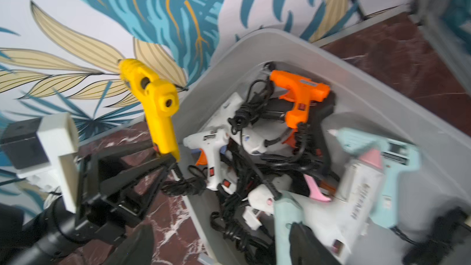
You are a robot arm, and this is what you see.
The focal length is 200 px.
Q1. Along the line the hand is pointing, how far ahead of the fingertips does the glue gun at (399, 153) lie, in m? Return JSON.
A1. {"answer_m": 0.162}

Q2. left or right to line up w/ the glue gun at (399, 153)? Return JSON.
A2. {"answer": "right"}

